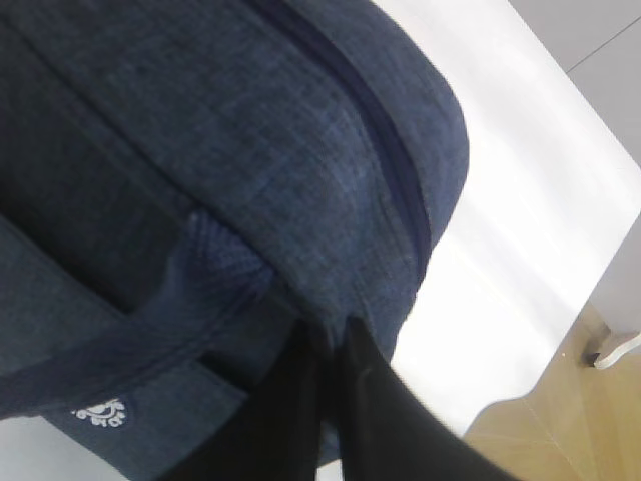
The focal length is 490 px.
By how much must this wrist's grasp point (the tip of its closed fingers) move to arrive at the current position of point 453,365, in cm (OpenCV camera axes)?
(9.6, 7.3, 24.6)

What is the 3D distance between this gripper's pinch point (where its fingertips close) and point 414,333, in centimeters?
25.4

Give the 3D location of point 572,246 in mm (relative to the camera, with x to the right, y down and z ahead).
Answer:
(249, 22, 492)

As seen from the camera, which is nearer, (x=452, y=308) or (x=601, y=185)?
(x=452, y=308)

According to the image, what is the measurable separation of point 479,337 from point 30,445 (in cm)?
30.4

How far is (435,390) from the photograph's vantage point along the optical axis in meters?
0.351

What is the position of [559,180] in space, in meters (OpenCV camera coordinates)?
(0.253, -0.046, 0.525)

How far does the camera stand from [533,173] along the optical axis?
508mm

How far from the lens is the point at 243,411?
0.258 ft

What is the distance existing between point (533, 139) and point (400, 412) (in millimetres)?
517

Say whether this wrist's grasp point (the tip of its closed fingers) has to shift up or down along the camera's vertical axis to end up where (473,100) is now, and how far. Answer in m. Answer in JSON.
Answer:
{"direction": "up", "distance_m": 0.158}

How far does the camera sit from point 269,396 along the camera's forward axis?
3.25 inches

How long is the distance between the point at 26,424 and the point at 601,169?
59.4 cm

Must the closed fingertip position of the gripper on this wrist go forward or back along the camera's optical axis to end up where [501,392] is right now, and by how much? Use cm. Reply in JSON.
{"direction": "forward", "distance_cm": 25.8}

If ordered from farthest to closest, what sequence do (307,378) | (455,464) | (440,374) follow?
(440,374) > (307,378) > (455,464)

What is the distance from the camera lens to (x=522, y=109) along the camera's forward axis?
0.545 m

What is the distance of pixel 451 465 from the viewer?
6.3 centimetres

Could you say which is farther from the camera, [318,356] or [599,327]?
[599,327]

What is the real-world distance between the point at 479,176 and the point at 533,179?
7.7cm

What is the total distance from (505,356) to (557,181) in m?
0.222

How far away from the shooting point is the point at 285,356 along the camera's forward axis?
96 millimetres

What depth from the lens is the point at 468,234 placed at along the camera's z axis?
1.405 ft

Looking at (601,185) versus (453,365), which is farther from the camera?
(601,185)

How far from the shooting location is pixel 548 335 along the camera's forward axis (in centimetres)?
42.7

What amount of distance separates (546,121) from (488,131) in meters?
0.105

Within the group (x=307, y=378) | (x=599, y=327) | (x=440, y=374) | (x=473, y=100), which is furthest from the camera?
(x=599, y=327)

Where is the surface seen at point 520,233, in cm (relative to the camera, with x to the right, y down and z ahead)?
(18.6, 0.9, 46.2)
